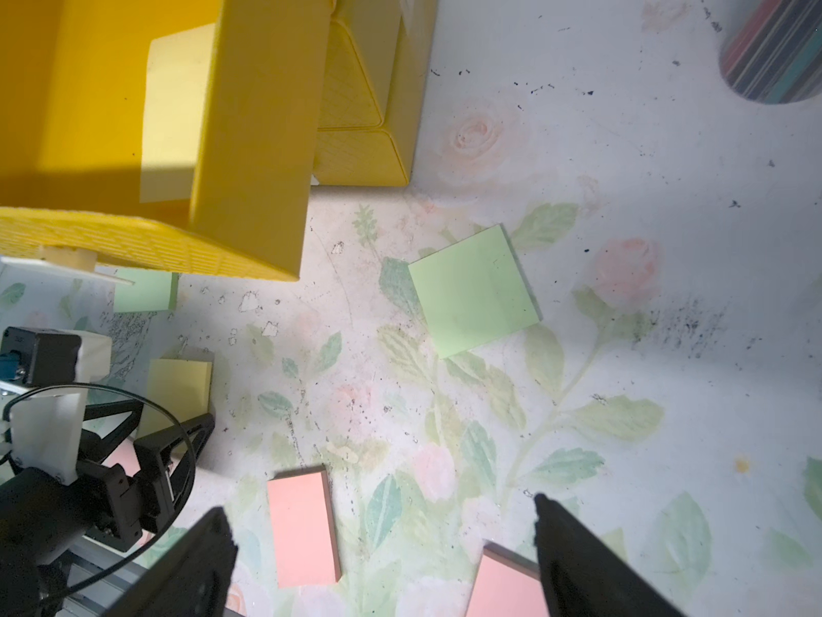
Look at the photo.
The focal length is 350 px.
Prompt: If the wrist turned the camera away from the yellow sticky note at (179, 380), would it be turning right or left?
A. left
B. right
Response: B

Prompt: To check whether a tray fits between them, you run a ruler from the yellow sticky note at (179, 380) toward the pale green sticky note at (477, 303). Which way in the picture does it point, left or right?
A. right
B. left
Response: A

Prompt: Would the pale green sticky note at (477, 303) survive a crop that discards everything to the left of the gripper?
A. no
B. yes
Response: B

